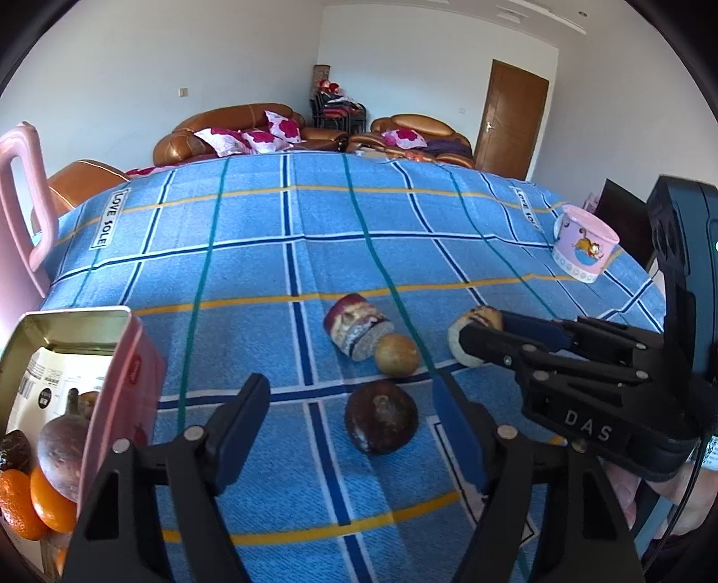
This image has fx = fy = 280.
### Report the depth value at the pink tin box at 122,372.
9.8 centimeters

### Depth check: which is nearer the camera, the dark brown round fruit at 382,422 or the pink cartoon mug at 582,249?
The dark brown round fruit

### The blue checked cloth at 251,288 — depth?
20.6 centimeters

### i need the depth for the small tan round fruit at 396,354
15.2 centimeters

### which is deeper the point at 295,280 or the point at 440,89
The point at 440,89

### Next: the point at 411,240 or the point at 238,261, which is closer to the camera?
The point at 238,261

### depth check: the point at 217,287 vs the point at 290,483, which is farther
The point at 217,287

